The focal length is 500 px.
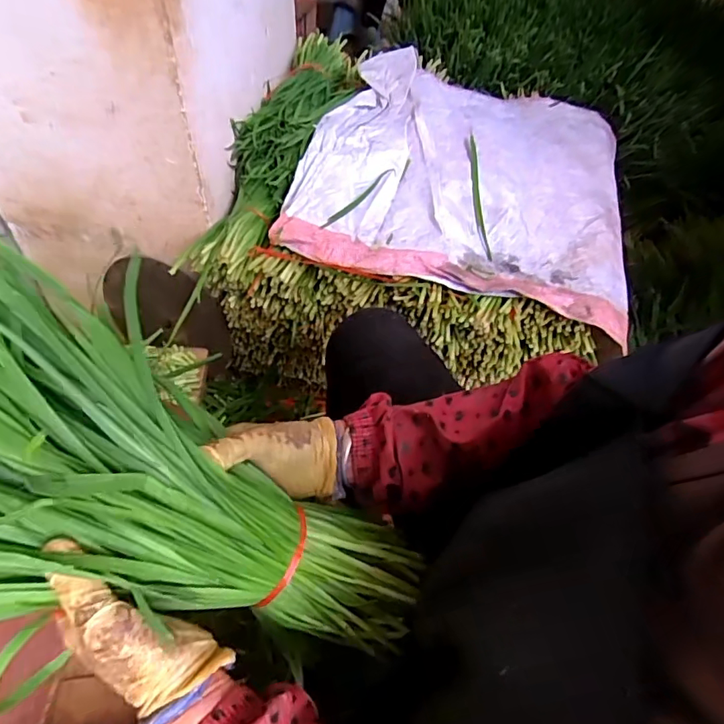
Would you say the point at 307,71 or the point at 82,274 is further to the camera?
the point at 307,71

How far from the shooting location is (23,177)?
30.41 inches

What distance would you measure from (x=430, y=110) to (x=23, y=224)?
0.735 metres

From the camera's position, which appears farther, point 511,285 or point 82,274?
point 82,274

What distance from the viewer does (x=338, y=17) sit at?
182.2 centimetres

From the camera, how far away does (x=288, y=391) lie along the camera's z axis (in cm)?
100.2

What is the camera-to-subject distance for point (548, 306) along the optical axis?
72.9 cm

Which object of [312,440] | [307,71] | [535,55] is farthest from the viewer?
[535,55]

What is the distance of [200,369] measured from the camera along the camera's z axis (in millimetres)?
721

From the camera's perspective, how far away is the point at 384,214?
2.624ft

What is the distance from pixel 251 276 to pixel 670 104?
37.30 inches

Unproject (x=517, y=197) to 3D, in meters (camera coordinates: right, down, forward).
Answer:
(0.252, -0.267, 0.814)

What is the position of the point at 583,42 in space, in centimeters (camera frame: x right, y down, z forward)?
(50.8, -73.2, 115.1)

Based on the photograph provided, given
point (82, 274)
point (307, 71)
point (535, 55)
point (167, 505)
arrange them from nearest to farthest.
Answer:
point (167, 505), point (82, 274), point (307, 71), point (535, 55)

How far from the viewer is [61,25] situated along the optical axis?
604 mm

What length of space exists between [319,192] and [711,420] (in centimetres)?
65.7

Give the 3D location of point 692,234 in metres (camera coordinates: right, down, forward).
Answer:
(0.719, -0.278, 1.093)

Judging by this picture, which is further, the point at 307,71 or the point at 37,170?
the point at 307,71

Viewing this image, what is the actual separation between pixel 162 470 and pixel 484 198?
2.250 feet

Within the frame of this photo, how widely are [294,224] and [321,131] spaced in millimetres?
189

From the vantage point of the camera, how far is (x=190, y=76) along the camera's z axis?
673mm

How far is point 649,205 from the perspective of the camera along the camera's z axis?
1.183 meters

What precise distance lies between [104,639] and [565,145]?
0.962m
